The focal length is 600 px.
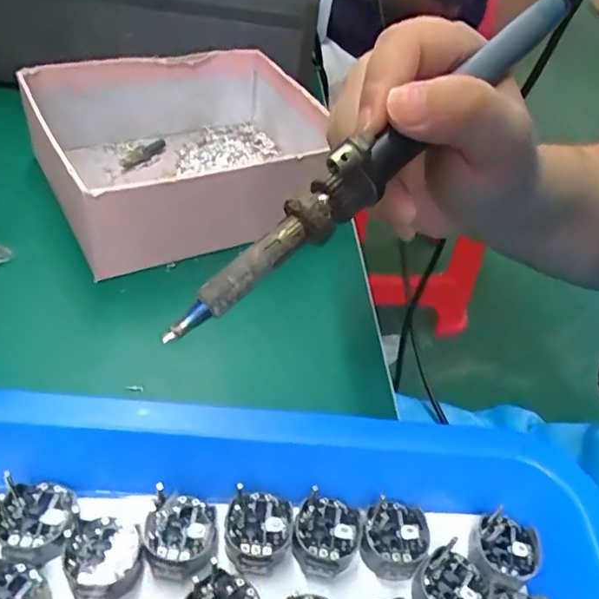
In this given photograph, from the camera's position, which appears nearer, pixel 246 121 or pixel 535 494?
pixel 535 494

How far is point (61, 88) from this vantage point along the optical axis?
36.7 centimetres

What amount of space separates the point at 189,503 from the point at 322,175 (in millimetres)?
199

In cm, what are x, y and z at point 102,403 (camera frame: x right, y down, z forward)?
(-7.5, 4.0, 22.9)

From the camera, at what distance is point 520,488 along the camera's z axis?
0.24 meters

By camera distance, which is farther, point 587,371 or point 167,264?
point 587,371

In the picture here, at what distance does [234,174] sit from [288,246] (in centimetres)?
11.7

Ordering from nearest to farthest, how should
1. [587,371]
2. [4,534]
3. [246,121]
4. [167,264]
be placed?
[4,534] < [167,264] < [246,121] < [587,371]

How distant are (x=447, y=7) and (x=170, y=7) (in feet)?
1.39

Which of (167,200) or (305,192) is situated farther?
(305,192)

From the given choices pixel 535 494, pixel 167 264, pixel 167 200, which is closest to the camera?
pixel 535 494

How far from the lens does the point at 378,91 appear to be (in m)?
0.22

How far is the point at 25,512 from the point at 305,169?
0.22 m

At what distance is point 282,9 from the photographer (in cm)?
40.8

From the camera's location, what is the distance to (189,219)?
1.048 feet

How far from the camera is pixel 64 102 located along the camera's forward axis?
0.37 m

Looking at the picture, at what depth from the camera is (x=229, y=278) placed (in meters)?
0.20

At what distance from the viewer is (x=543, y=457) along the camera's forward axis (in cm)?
24.1

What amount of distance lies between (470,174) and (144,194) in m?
0.15

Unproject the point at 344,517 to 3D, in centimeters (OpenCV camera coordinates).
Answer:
(1.8, 8.5, 23.1)

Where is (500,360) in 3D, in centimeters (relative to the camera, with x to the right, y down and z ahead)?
(41.0, 12.5, 120.7)

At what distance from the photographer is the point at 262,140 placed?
432mm

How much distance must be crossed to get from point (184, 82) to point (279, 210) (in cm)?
12.6
